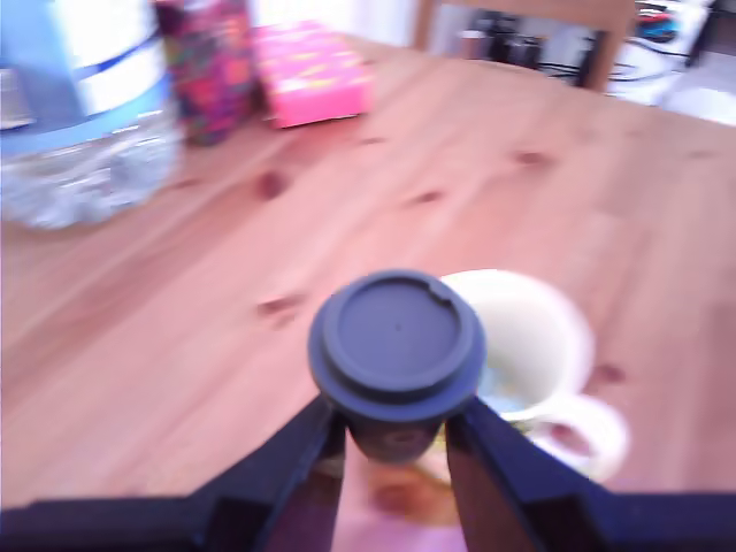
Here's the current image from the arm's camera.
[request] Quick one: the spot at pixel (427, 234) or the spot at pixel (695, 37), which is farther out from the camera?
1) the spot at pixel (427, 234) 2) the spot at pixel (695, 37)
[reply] 2
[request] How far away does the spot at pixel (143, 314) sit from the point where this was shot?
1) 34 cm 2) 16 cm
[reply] 1
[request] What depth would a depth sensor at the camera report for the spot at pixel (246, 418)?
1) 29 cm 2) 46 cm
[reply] 1
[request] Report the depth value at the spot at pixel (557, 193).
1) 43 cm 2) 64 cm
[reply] 1
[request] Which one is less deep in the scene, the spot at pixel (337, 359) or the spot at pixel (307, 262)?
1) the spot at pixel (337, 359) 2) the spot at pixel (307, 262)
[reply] 1
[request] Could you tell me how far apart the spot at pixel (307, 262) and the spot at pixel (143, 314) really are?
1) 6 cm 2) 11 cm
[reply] 2
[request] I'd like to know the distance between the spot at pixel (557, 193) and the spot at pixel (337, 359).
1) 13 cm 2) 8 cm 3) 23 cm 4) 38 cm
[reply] 4
